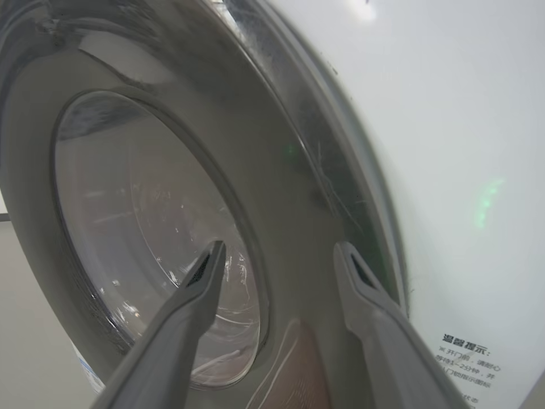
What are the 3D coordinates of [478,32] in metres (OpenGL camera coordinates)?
(0.087, 0.073, -0.120)

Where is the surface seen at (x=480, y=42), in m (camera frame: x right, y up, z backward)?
(0.088, 0.069, -0.120)

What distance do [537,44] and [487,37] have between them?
0.018 meters

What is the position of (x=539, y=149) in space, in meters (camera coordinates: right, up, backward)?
(0.115, 0.024, -0.119)

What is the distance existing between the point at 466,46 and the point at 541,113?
0.138 ft

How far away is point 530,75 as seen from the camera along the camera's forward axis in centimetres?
11.4

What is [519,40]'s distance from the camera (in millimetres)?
113

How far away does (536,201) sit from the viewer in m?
0.123

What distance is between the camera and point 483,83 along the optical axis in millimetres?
123

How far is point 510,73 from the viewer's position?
0.117 m

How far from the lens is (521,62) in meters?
0.115

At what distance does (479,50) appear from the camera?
121mm

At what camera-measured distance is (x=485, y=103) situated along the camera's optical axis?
0.410ft

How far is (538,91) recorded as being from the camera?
0.114m
